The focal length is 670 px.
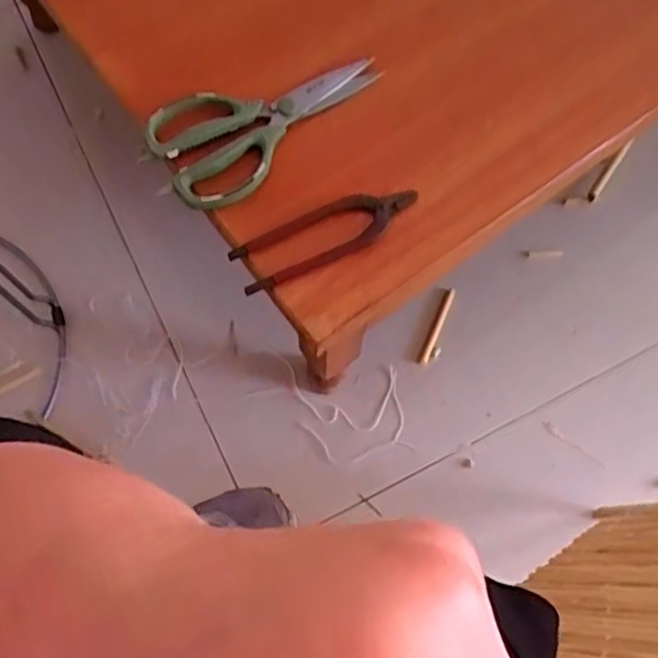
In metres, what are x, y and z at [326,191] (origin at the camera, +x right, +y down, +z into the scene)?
(-0.002, -0.108, 0.529)

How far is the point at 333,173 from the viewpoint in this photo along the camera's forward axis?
52.6cm

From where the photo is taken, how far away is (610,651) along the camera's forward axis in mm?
407

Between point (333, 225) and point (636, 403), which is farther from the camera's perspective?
point (636, 403)

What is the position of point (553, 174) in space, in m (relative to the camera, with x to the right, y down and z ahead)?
(0.181, -0.124, 0.544)

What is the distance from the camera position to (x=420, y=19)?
1.987 feet

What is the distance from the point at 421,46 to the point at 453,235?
7.62 inches

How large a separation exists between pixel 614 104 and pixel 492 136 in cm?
10.7

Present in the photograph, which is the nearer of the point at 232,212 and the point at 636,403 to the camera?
the point at 232,212

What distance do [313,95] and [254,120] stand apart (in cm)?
5.7

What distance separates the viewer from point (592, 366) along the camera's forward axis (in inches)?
28.90

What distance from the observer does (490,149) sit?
0.56m

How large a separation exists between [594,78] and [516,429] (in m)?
0.34

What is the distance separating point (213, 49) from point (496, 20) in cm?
29.1

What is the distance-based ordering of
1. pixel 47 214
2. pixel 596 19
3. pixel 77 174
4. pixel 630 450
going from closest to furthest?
pixel 596 19, pixel 630 450, pixel 77 174, pixel 47 214

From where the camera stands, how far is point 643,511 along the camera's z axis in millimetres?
595

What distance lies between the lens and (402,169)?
0.54 meters

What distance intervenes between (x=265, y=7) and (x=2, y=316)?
1.496 feet

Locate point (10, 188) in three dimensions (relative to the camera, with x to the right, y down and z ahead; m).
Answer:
(-0.461, -0.203, 0.975)

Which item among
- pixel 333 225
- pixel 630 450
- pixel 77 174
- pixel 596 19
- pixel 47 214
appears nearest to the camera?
pixel 333 225

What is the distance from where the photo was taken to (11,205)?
40.38 inches

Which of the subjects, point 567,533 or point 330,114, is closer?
point 330,114

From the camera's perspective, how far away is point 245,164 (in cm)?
53.5
